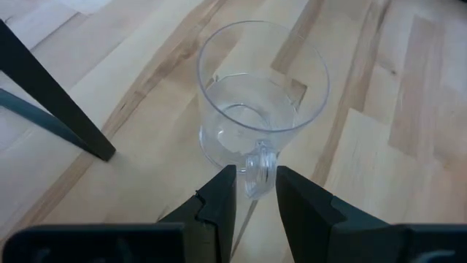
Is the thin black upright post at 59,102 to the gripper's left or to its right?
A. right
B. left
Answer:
B. left
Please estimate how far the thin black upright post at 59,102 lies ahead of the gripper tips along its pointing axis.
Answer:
0.006 m
